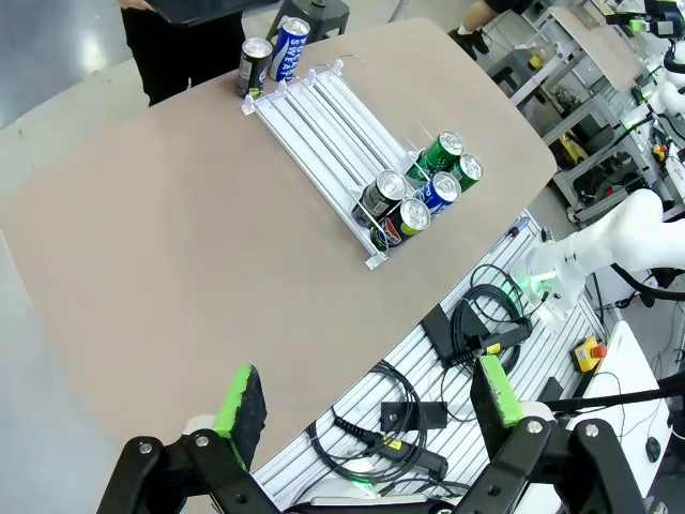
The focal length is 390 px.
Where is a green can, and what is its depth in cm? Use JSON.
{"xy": [467, 170], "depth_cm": 60.9}
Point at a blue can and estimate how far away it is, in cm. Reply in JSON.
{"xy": [441, 192], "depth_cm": 57.7}
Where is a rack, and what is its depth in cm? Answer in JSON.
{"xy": [336, 139], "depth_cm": 70.6}
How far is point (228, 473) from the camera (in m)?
0.088
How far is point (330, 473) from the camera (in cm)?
64.6
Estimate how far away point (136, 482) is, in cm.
8.5
